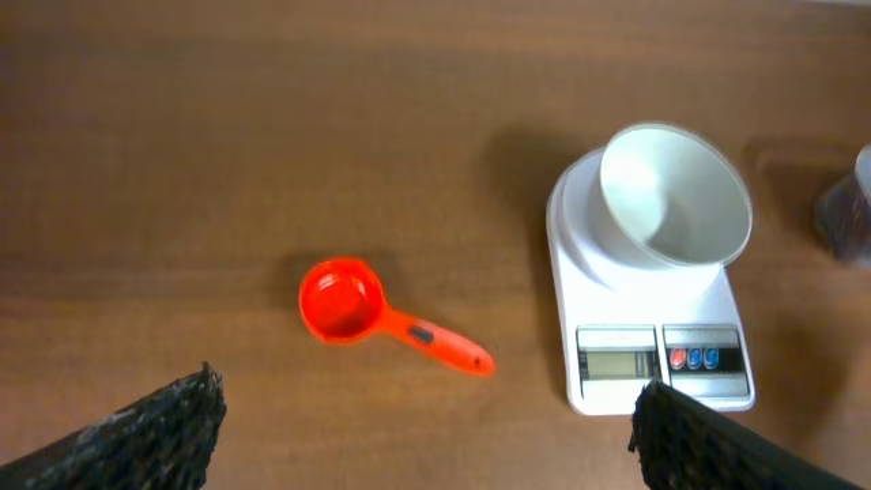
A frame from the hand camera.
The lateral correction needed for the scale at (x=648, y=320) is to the right.
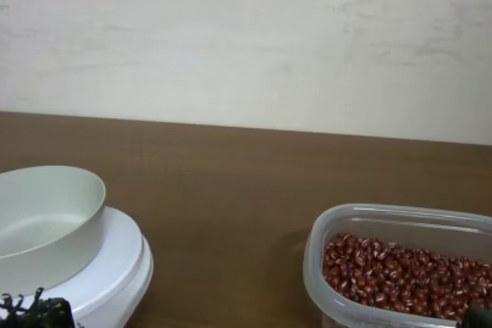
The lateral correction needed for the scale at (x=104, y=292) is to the left.
